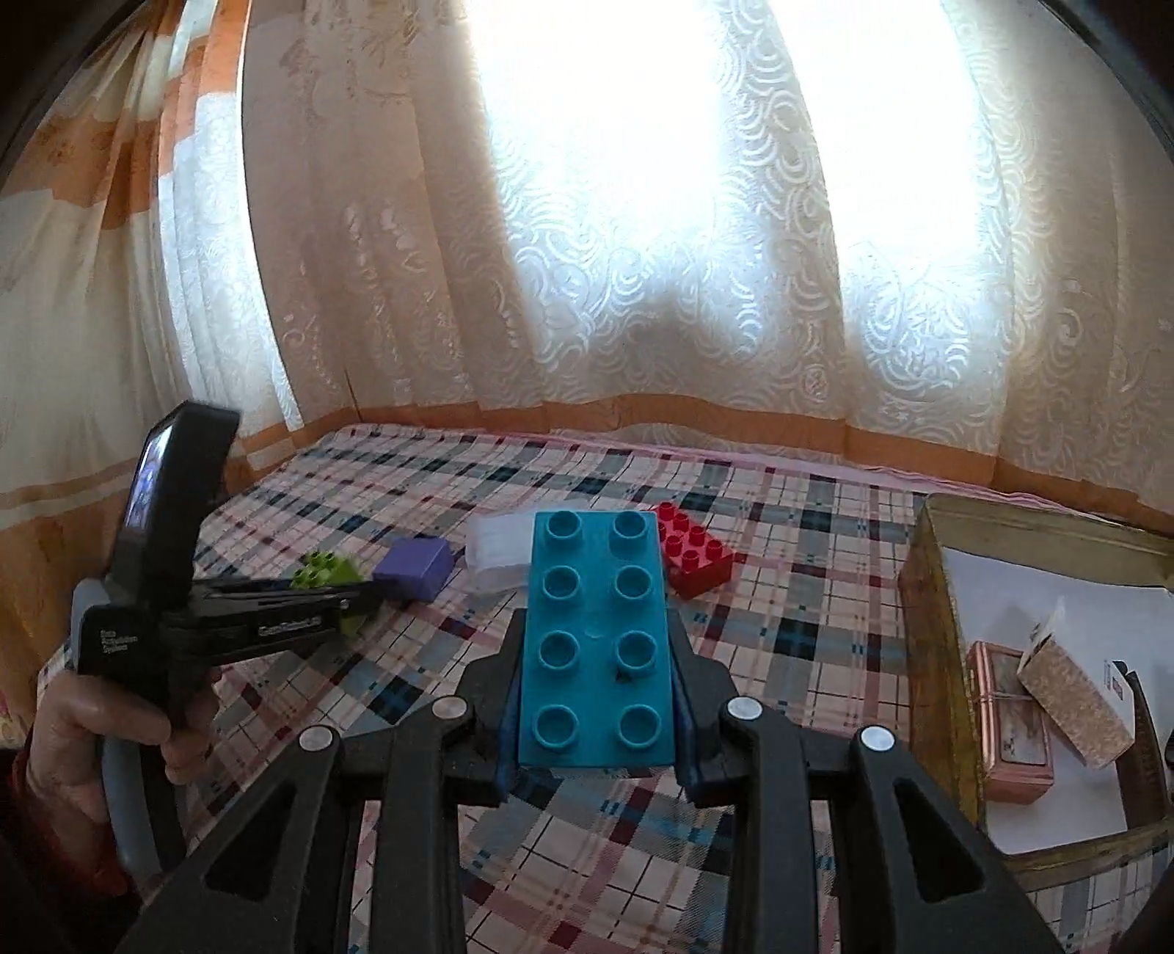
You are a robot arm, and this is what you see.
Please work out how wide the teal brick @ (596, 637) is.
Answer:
3.1 centimetres
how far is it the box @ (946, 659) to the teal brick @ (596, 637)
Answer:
13.8 centimetres
